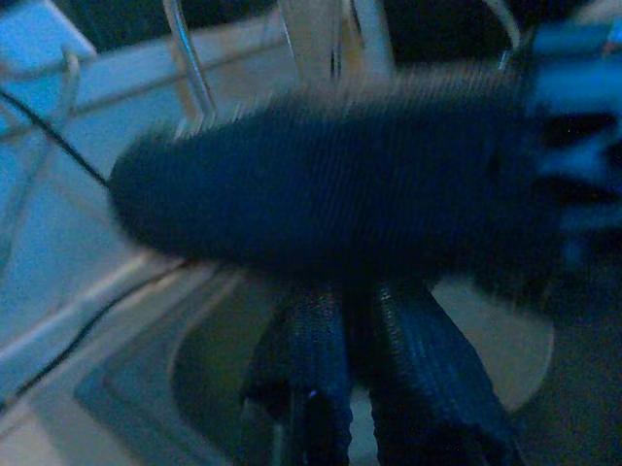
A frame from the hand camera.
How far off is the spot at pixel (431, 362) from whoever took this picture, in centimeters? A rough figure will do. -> About 6 centimeters.
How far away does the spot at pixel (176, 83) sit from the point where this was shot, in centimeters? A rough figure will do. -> About 44 centimeters.
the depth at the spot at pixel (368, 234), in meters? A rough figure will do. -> About 0.06 meters.
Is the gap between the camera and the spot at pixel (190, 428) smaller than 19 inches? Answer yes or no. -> Yes.
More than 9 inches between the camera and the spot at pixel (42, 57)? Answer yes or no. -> Yes.
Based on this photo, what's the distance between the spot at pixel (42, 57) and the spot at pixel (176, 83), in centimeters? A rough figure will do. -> About 14 centimeters.
